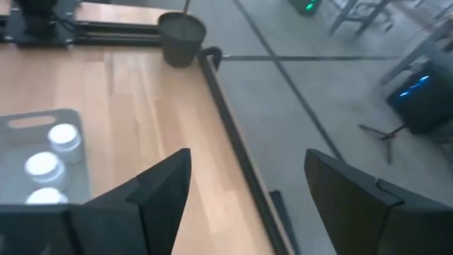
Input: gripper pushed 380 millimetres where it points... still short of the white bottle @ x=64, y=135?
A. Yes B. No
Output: B
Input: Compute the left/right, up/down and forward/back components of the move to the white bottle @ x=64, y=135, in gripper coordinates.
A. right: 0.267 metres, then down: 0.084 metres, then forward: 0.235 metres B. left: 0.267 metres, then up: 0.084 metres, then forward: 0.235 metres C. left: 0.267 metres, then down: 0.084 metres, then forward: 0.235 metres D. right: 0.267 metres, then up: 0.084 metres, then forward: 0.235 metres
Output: C
